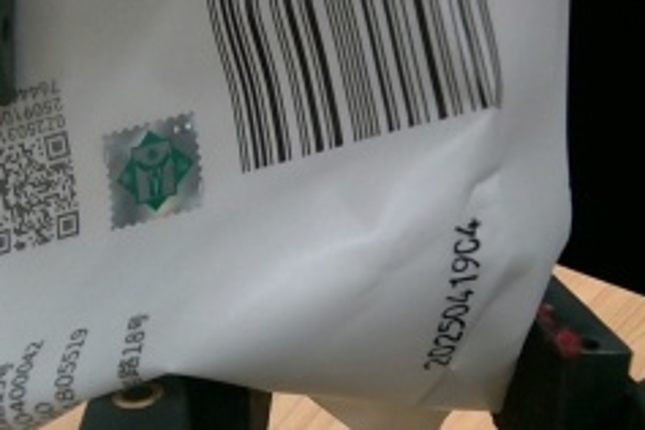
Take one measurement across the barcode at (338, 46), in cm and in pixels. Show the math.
Real span ≈ 2.8 cm
Edges: (227, 75), (485, 8)
Span in the image = √((485 − 227)² + (75 − 8)²) = 267 px
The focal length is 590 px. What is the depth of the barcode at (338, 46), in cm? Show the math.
Distance = focal length × real span / span in the image = 590 × 2.8 / 267 = 6.2 cm
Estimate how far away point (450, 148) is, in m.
0.060
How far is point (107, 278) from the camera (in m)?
0.070
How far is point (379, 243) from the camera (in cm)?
6.0
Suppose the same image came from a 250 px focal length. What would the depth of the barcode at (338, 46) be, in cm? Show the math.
Distance = focal length × real span / span in the image = 250 × 2.8 / 267 = 2.6 cm
